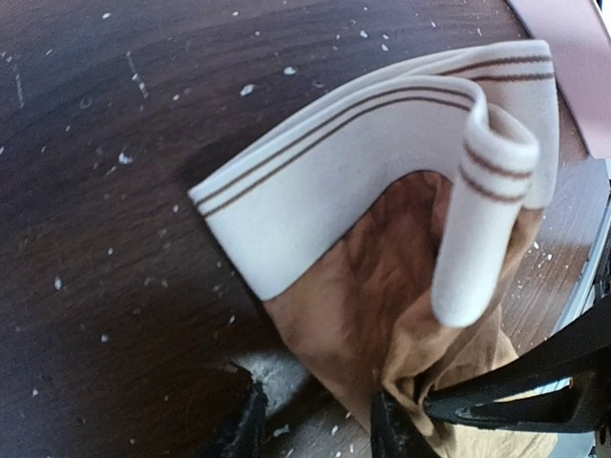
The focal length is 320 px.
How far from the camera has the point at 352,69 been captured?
0.118 metres

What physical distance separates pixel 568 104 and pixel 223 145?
0.387m

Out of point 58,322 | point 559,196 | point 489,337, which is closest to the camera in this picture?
point 58,322

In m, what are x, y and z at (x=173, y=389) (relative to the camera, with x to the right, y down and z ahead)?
(-0.042, 0.045, 0.083)

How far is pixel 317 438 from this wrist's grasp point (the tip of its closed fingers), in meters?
0.026

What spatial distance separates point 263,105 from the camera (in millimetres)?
100

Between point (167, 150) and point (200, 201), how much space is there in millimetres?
19

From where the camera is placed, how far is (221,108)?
9.3 cm

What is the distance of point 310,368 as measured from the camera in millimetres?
101

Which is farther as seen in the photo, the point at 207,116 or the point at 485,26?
the point at 485,26

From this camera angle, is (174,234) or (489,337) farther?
(489,337)

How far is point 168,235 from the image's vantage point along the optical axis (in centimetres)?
8.5

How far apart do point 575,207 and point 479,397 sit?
285 mm

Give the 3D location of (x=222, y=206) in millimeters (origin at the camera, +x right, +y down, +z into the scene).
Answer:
(-26, -9, 88)

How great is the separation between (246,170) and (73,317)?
0.215 feet

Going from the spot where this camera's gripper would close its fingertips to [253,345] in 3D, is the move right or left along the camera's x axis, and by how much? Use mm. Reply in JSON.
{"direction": "left", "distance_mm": 20}

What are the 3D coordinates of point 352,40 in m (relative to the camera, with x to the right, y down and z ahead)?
(0.016, -0.084, 0.119)

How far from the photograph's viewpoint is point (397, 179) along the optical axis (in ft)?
0.343

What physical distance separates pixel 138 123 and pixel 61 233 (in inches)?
1.51

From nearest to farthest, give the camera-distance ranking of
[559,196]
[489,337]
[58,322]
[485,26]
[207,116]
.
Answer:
[58,322] < [207,116] < [489,337] < [485,26] < [559,196]

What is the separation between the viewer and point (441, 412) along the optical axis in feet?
0.327

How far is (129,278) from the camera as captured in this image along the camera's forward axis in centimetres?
7.9

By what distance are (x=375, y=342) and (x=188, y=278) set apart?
6.4 cm

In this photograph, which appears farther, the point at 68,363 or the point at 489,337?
the point at 489,337

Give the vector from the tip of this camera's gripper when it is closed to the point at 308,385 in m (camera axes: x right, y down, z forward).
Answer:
(-0.003, -0.001, 0.011)

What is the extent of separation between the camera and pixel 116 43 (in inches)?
2.96

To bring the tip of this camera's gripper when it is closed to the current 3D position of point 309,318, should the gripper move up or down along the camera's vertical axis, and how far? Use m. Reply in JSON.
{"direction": "up", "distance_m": 0.027}
